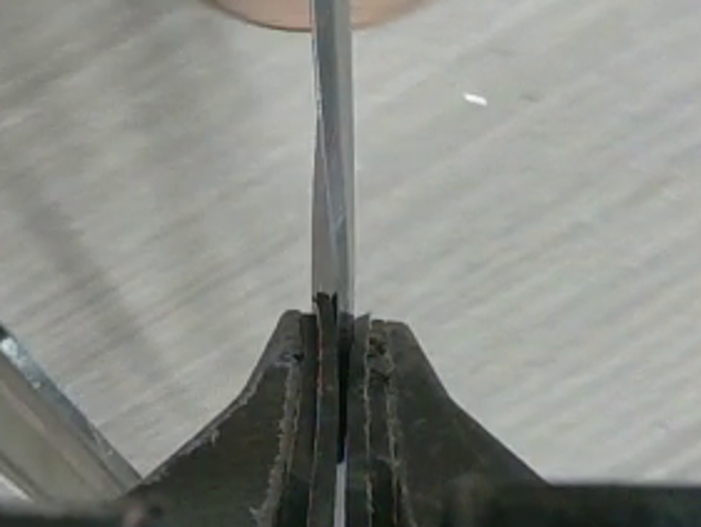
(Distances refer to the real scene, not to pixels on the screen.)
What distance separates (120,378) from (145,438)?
1.9 centimetres

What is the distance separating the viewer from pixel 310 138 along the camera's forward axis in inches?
9.16

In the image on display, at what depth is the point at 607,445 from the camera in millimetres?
298

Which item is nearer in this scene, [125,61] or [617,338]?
[125,61]

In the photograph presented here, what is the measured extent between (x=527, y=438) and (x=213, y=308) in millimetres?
104

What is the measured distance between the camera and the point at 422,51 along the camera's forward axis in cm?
22.9

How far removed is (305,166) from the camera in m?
0.236

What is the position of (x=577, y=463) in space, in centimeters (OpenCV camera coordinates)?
(6.9, 6.0, 29.9)

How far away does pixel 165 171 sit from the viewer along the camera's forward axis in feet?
0.752

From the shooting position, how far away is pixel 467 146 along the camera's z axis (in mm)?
243

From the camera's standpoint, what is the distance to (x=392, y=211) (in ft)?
0.809

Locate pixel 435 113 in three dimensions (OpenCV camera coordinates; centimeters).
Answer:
(2.1, -3.6, 23.7)

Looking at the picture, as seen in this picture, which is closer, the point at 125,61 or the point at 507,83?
the point at 125,61

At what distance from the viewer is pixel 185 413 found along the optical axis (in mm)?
261

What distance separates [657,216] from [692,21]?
53 millimetres

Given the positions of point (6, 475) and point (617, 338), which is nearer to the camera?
point (6, 475)

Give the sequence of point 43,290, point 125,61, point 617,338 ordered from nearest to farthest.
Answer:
1. point 125,61
2. point 43,290
3. point 617,338

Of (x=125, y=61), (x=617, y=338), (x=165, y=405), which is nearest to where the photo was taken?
(x=125, y=61)

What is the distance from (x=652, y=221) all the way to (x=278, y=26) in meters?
0.117

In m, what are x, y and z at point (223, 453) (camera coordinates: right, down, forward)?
(-0.011, 0.017, 0.090)

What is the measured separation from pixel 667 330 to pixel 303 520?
0.226m

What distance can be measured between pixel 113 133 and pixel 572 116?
112 millimetres

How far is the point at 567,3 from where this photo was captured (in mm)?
231
